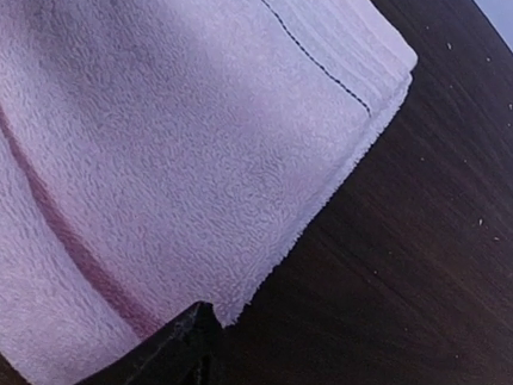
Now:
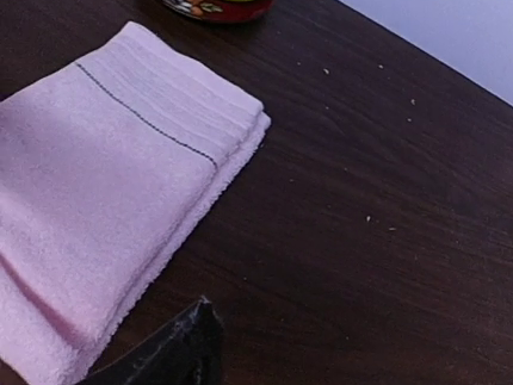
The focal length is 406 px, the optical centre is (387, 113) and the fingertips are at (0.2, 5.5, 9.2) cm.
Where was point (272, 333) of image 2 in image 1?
[395, 344]
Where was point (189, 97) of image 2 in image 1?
[338, 21]
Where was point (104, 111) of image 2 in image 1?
out of view
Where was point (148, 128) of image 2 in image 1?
[291, 42]
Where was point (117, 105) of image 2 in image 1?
out of view
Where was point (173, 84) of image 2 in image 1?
out of view
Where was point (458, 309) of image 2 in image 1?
out of view
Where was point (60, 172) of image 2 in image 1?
[164, 66]
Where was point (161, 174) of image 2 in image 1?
[307, 112]
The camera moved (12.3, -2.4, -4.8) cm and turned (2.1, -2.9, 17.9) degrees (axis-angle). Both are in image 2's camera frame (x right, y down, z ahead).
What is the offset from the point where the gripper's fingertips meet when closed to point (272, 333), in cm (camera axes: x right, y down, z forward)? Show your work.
Same point in image 1: (395, 344)
Lens distortion: too large to triangulate
Depth by eye ≈ 22.4 cm
Right of the camera ≈ -7.3 cm
Down from the camera ≈ 14.0 cm
Offset = (right, down, depth) - fingertips = (-7.3, 14.0, 22.4) - (0.2, 5.5, 9.2) = (-7.5, 8.5, 13.2) cm
If I closed now, would that point be between the fingertips? no
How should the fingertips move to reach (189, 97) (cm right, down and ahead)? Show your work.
Same point in image 1: (338, 21)
Lens distortion: too large to triangulate
Depth by eye ≈ 28.1 cm
Right of the camera ≈ -15.0 cm
Down from the camera ≈ -1.2 cm
Offset = (right, down, depth) - fingertips = (-15.0, -1.2, 28.1) - (0.2, 5.5, 9.2) = (-15.2, -6.7, 18.9) cm
If I closed now, would that point be between the fingertips? no
